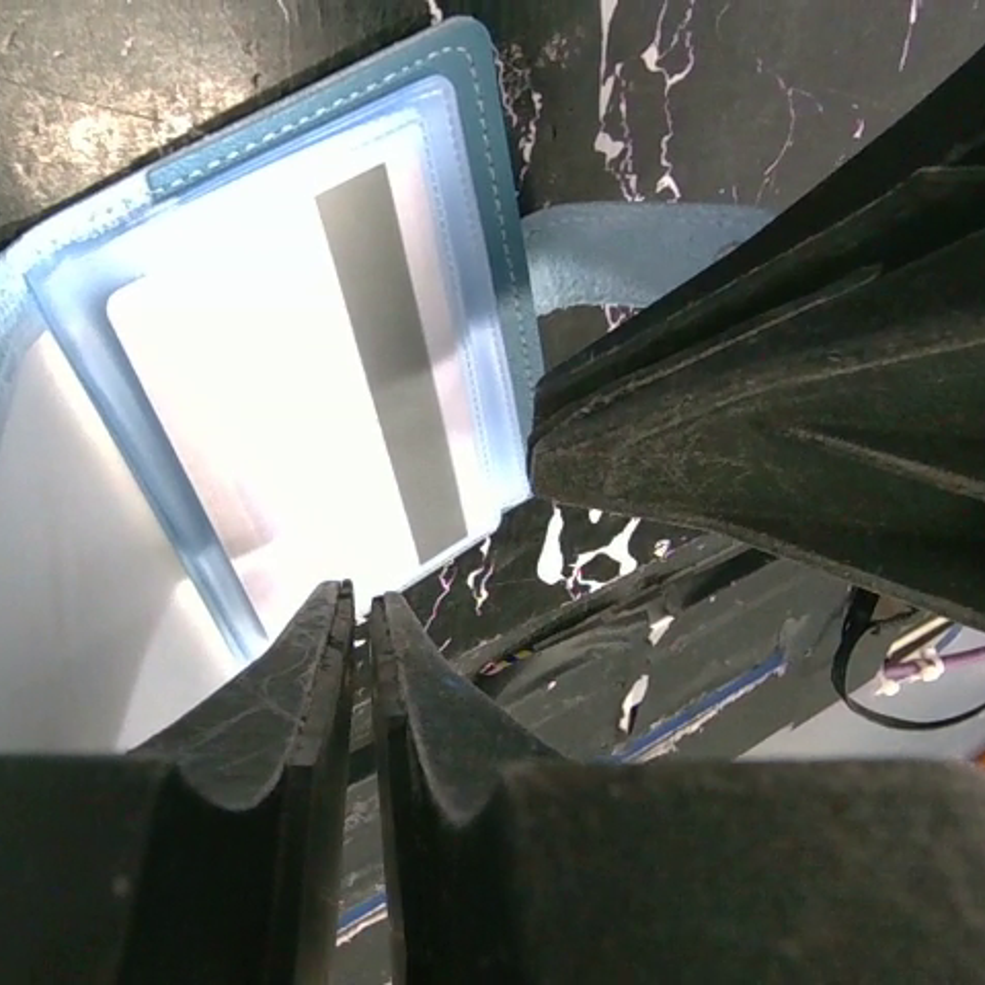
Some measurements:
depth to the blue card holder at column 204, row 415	14.4 centimeters
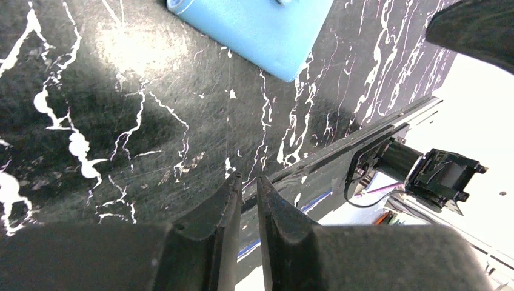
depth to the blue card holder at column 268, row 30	16.0 centimeters
